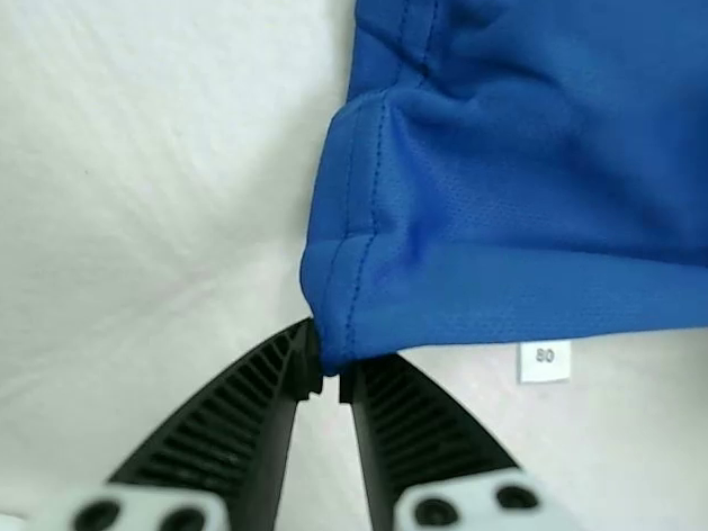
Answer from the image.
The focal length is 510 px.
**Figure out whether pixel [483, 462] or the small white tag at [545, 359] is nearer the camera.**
Pixel [483, 462].

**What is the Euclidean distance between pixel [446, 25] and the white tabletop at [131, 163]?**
103 millimetres.

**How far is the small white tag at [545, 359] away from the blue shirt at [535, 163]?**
68 millimetres.

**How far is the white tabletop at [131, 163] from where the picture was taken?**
160 millimetres.

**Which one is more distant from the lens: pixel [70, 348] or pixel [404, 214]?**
Pixel [70, 348].

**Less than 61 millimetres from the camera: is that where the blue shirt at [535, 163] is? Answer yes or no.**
No.

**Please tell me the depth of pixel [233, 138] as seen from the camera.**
156 millimetres.

